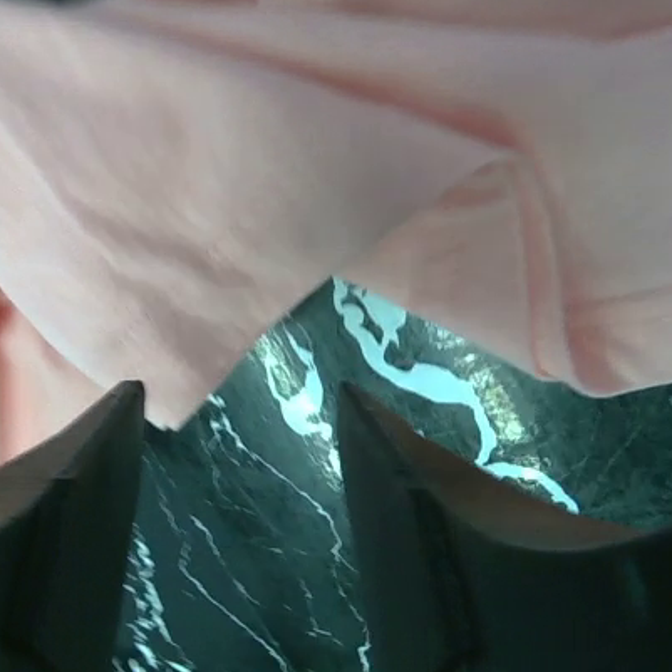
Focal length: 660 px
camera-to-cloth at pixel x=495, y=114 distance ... 155 millimetres
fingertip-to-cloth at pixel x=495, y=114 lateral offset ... right 61 millimetres
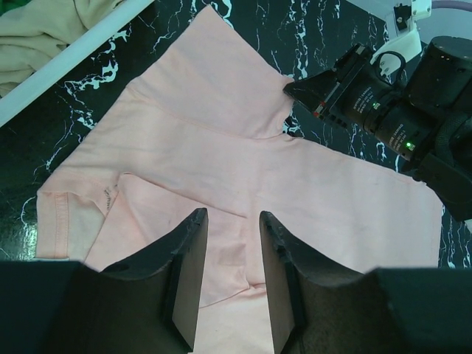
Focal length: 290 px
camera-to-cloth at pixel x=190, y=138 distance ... 371 millimetres
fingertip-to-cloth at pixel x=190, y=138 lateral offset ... left 59 millimetres
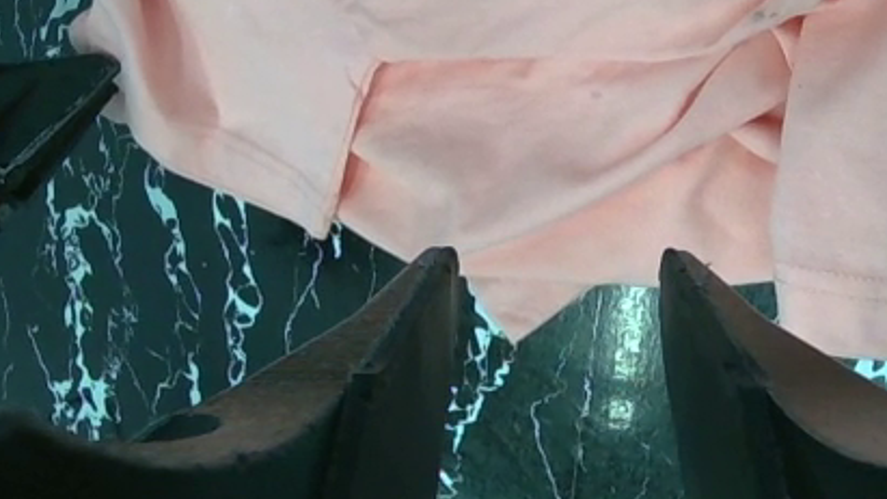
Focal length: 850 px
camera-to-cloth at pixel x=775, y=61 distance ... 279 millimetres
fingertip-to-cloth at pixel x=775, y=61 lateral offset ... right 72 millimetres
